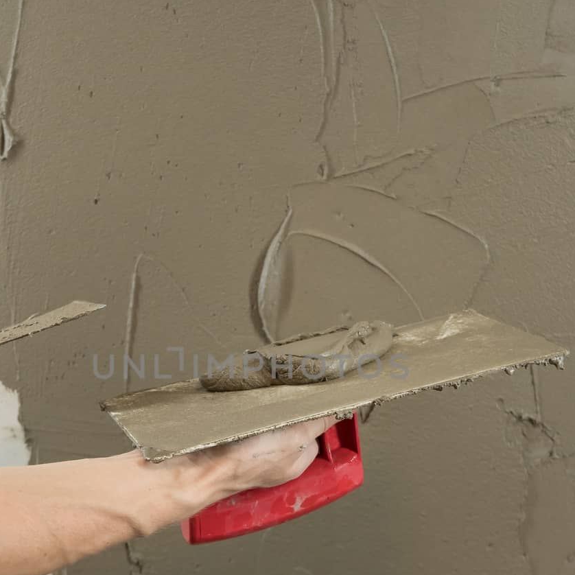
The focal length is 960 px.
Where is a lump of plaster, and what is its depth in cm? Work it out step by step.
Location: (304, 359)
Edges: (204, 383), (392, 335)
Apparent span = sqrt((392 - 204)**2 + (383 - 335)**2) = 194 px
Actual span ~ 13.1 cm
Depth = focal length * actual span / apparent span = 960 * 13.1 / 194 = 64.8 cm
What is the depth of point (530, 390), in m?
0.821
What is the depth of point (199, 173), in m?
0.792
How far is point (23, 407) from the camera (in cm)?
83.5
